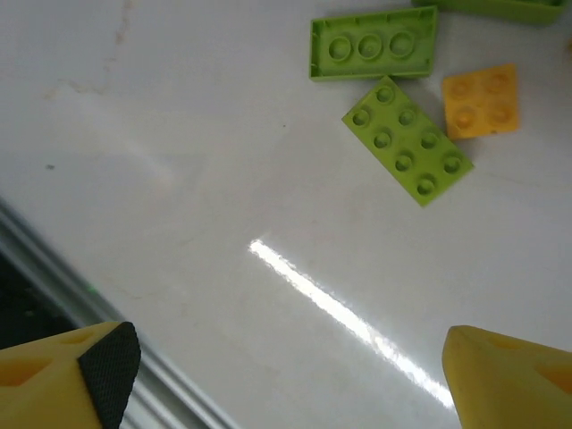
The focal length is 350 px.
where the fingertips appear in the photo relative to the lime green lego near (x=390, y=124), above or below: Below.
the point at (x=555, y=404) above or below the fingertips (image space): Below.
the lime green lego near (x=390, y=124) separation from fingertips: 12.8 cm.
